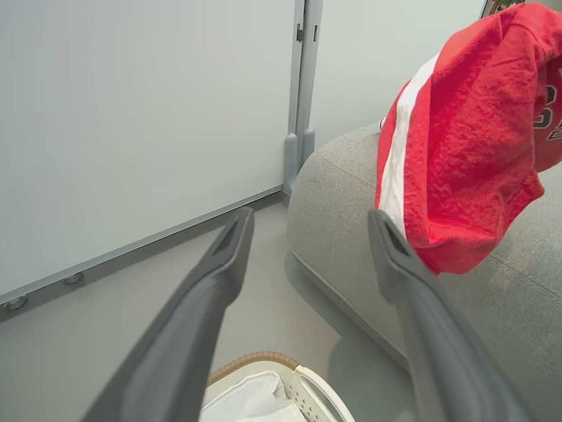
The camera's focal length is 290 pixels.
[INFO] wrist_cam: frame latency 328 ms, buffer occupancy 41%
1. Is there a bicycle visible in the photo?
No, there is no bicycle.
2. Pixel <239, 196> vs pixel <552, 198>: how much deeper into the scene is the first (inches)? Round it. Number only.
17
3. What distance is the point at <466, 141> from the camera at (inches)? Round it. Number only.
7
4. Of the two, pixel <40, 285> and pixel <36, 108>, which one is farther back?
pixel <40, 285>
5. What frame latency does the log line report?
328 ms
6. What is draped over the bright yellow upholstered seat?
The seat is grey; a red garment is on it.
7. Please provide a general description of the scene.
Two dark gripper fingers extend over a smooth grey floor, with part of a light-coloured basket visible below them. On the right, a red piece of clothing with a white stripe hangs over a rounded grey upholstered seat. Pale panels stand in the background.
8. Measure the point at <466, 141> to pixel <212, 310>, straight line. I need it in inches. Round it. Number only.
8
